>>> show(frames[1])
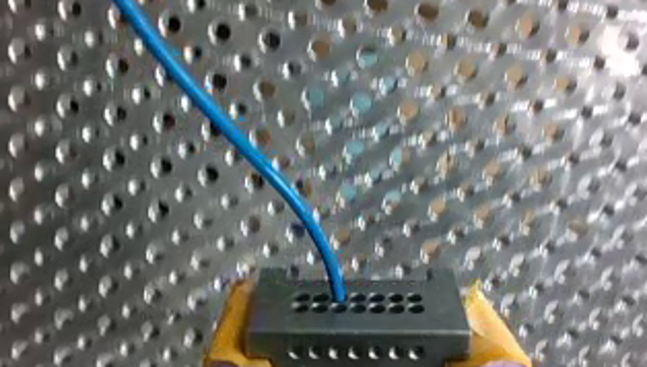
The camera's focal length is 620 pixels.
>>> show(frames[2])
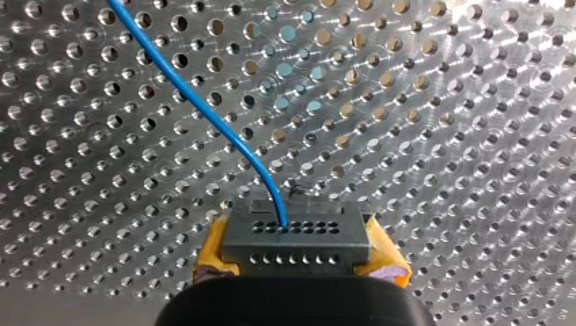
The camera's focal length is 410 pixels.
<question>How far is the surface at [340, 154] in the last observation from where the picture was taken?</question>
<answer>26 cm</answer>
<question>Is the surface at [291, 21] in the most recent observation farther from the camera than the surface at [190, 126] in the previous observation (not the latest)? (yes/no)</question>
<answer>no</answer>
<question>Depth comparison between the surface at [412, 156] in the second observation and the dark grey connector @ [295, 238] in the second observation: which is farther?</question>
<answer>the surface at [412, 156] in the second observation</answer>
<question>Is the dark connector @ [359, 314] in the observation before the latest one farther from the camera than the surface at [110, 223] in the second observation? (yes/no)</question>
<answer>no</answer>
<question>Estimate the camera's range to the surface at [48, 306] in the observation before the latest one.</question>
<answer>29 cm</answer>
